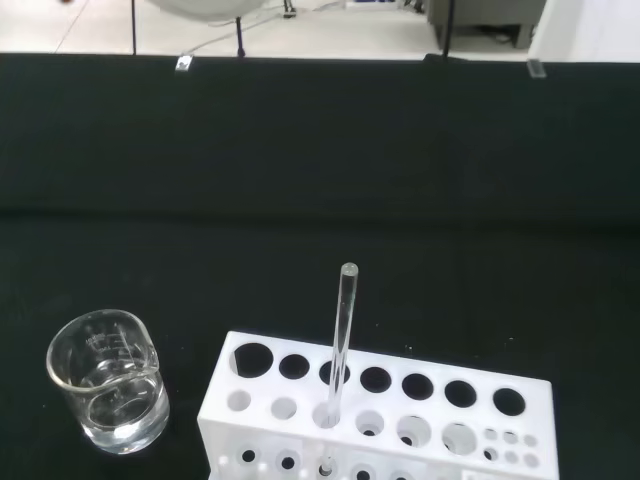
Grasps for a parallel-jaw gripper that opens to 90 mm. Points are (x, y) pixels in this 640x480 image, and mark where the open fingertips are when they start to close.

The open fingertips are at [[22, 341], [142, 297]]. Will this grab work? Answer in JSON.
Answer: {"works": false, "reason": "misses"}

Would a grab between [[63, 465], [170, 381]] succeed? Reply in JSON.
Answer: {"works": false, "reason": "slips"}

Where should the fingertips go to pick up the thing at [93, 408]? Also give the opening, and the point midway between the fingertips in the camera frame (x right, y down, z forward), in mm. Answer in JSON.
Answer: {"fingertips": [[44, 401], [167, 343]], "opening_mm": 89, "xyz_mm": [-154, 94, 441]}

